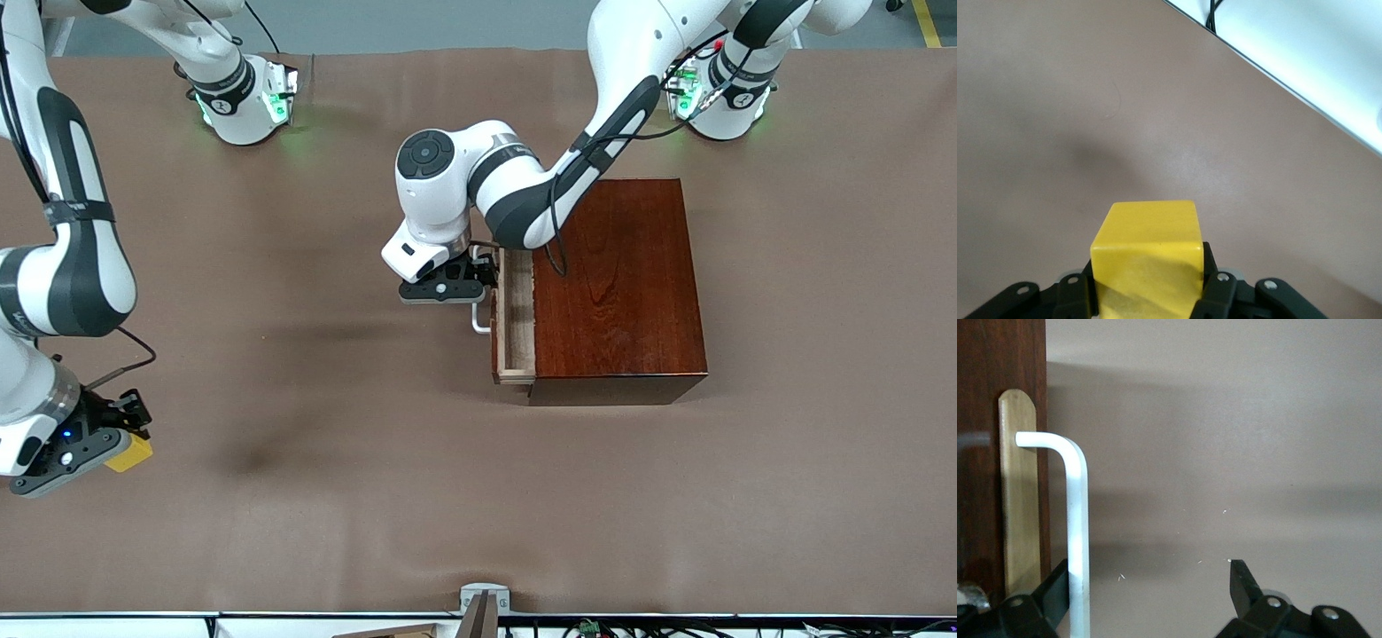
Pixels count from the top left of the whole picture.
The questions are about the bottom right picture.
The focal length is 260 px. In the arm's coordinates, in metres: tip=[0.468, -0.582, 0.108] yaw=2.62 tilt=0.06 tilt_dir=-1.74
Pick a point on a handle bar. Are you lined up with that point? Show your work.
Handle bar: pixel (1076, 538)
Going straight down, the gripper lands at: (1164, 534)
Error right in the picture ≈ -0.036 m
Error up in the picture ≈ 0.036 m
Picture right, in the arm's axes = (cos(yaw), sin(yaw)) = (cos(2.62), sin(2.62)) = (-0.867, 0.498)
Picture up, in the arm's axes = (-sin(yaw), cos(yaw)) = (-0.498, -0.867)
Move = error right × picture right + error up × picture up = -0.036 × (-0.867, 0.498) + 0.036 × (-0.498, -0.867) = (0.013, -0.049) m
Target = tip + move = (0.468, -0.582) + (0.013, -0.049) = (0.481, -0.631) m
Length of the move = √(0.013² + (-0.049)²) = 0.051 m
Lined up (within 0.02 m)? 0.051 ≥ 0.02, so no
